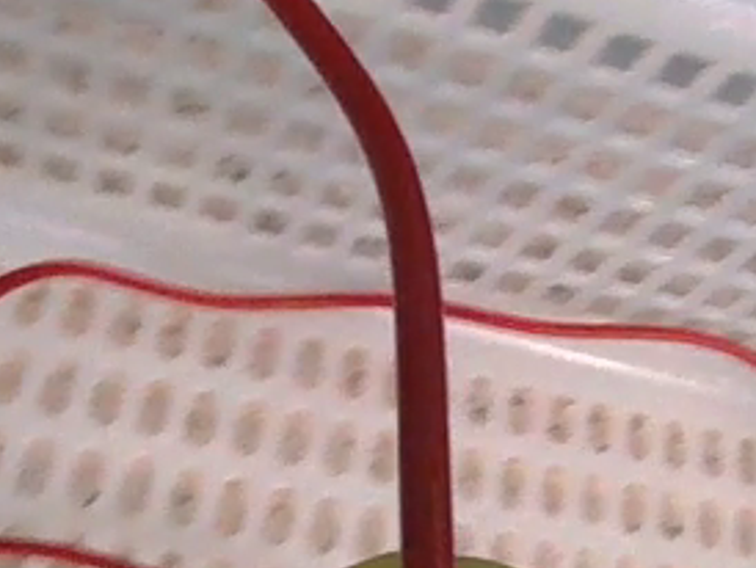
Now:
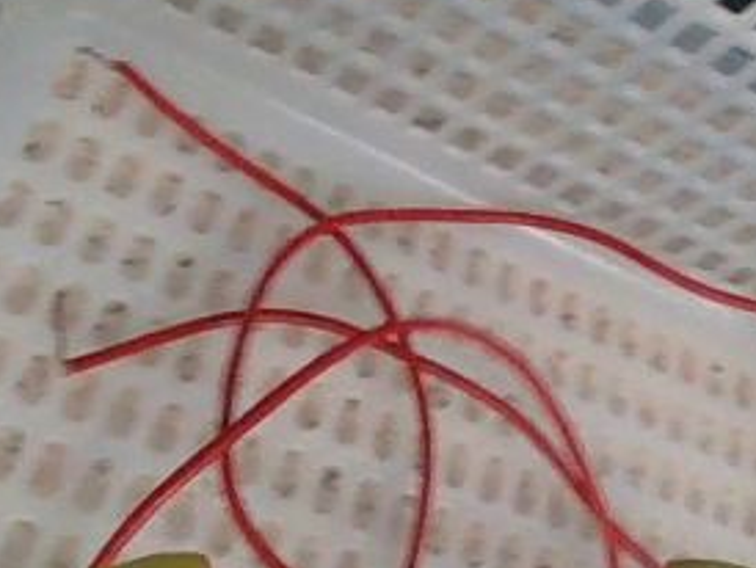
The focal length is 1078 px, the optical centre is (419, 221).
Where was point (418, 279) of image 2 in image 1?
[136, 373]
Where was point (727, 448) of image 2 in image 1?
[579, 503]
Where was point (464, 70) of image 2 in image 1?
[115, 120]
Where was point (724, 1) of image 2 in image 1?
out of view
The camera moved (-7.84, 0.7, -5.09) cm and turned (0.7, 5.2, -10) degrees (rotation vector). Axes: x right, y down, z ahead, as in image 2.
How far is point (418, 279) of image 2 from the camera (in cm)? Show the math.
Same point in image 1: (136, 373)
Lens distortion: small
With the camera's turn undone = (136, 373) rotated by (-0.7, -5.2, 10) degrees = (4, 329)
Shift in x = 4 - 418 = -414 px
Pixels from centre = 4 - 419 = -415 px
Depth = (focal length * move right - pixels from centre * move ahead) / shift = (1078 * (-7.84) - (-415) * (-5.09)) / (-414) = (-8451.52 - 2112.35) / (-414) = -10563.87 / (-414) = 25.5 cm
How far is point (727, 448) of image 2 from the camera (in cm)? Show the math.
Same point in image 1: (579, 503)
Lens distortion: small
With the camera's turn undone = (579, 503) rotated by (-0.7, -5.2, 10) degrees = (429, 530)
Shift in x = 429 - 727 = -298 px
Pixels from centre = 429 - 419 = 10 px
Depth = (focal length * move right - pixels from centre * move ahead) / shift = (1078 * (-7.84) - 10 * (-5.09)) / (-298) = (-8451.52 - (-50.9)) / (-298) = -8400.62 / (-298) = 28.2 cm
